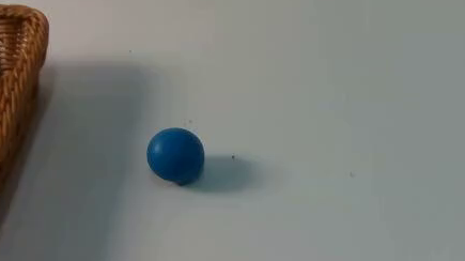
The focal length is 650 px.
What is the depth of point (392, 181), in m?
0.515
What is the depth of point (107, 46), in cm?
64.8
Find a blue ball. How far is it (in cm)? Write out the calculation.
Location: (175, 150)
Edge pixels: (148, 156), (203, 156)
Size in the image = 203 - 148 = 55 px
Actual size ≈ 4.1 cm
Distance = focal length · actual size / size in the image = 650 · 4.1 / 55 = 48.5 cm
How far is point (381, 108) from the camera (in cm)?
57.5
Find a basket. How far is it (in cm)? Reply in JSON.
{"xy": [12, 32], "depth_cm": 58.2}
